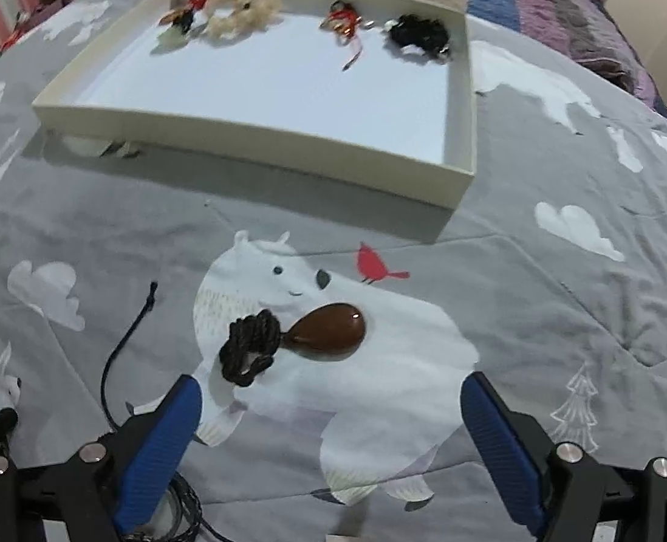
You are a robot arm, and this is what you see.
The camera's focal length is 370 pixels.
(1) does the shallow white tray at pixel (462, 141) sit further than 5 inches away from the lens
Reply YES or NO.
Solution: YES
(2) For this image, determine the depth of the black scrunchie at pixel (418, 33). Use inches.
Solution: Roughly 11.4 inches
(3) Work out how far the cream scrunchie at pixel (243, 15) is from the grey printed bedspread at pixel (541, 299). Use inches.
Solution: Roughly 13.3 inches
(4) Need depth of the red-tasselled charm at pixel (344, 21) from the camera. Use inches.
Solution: Roughly 12.0 inches
